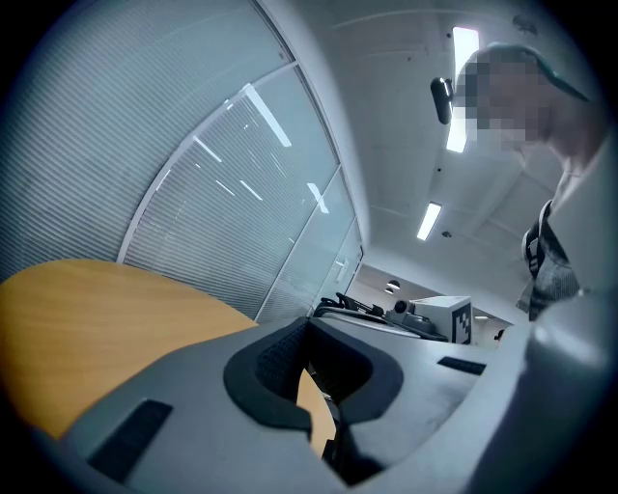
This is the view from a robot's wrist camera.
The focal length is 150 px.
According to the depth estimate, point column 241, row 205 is 84 cm from the camera.
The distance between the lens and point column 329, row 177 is 148 cm.
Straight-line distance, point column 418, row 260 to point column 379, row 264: 124 cm.
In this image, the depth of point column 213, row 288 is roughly 84 cm.
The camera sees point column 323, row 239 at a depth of 179 cm.
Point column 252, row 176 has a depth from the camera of 82 cm.
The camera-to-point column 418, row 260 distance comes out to 372 cm.
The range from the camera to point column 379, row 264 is 401 cm.
